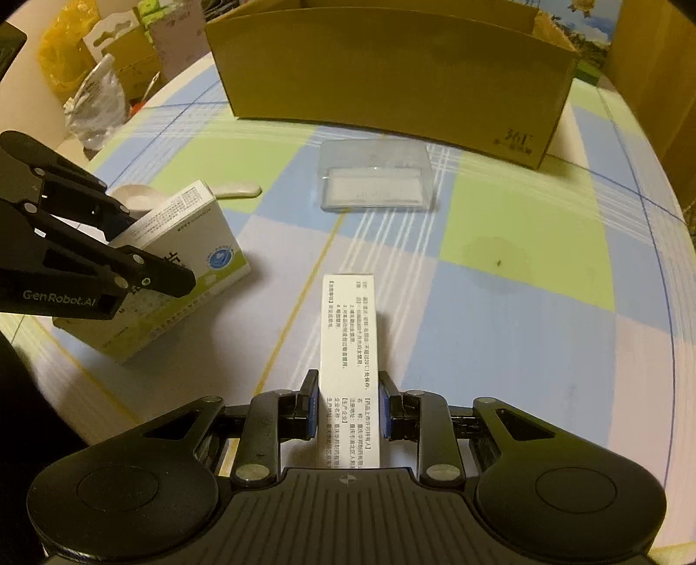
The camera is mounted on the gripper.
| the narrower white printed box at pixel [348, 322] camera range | 136 millimeters |
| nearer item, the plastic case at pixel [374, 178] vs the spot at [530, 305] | the spot at [530, 305] |
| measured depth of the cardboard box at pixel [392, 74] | 226 millimeters |
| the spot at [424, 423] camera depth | 78 millimeters |
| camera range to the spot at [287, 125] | 307 millimeters |
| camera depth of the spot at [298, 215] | 242 millimeters |
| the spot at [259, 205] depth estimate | 250 millimeters |
